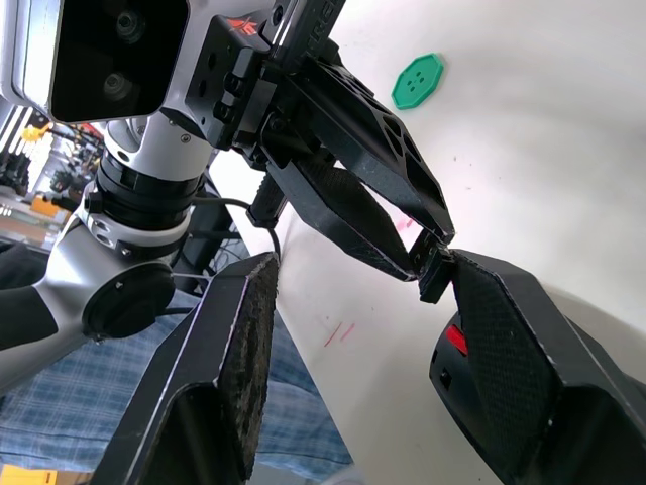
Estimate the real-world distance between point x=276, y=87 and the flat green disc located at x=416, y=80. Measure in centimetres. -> I get 22.2 cm.
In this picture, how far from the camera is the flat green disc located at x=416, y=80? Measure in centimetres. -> I'd estimate 31.3 cm.
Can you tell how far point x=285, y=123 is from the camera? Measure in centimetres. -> Its depth is about 13.1 cm.
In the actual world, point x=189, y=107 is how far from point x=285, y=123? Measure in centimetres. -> Approximately 3.6 cm.
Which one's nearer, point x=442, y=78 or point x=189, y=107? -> Closer: point x=189, y=107
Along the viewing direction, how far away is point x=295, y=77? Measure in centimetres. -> About 12.2 cm.
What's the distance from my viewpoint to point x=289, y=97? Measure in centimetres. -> Depth: 12.3 cm.
